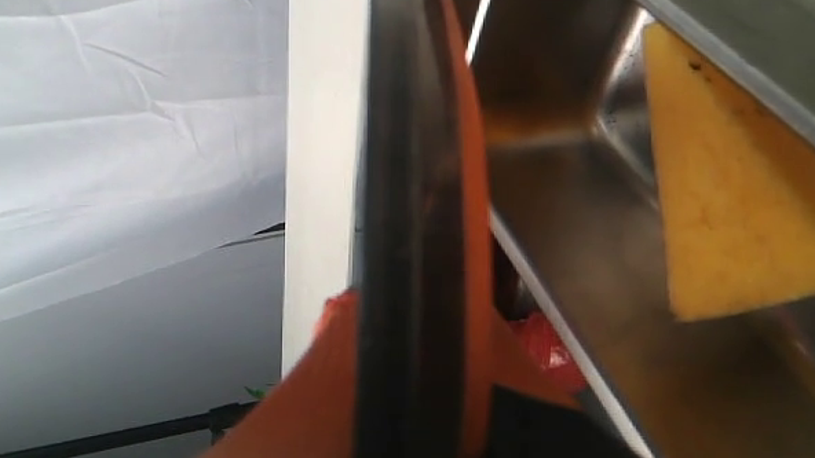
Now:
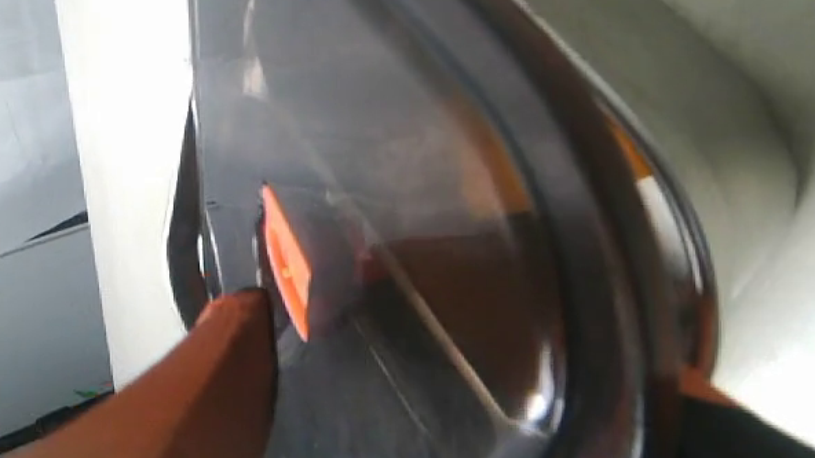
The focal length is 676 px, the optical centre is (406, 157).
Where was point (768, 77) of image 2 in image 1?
out of view
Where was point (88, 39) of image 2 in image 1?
[312, 71]
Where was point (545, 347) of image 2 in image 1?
moved
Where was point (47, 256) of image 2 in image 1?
[243, 255]
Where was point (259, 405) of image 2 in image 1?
on the gripper
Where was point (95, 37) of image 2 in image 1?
[318, 71]
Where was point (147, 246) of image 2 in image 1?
[334, 273]
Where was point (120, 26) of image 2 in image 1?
[343, 65]
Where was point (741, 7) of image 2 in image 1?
out of view
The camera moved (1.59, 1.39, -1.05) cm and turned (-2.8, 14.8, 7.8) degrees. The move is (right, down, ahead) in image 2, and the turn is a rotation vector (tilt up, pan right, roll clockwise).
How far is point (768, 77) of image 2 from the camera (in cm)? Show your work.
In image 1: out of view, so can't triangulate
Depth ≈ 14.2 cm
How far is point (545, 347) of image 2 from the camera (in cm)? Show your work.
In image 1: it moved, so can't triangulate
Depth ≈ 8.4 cm
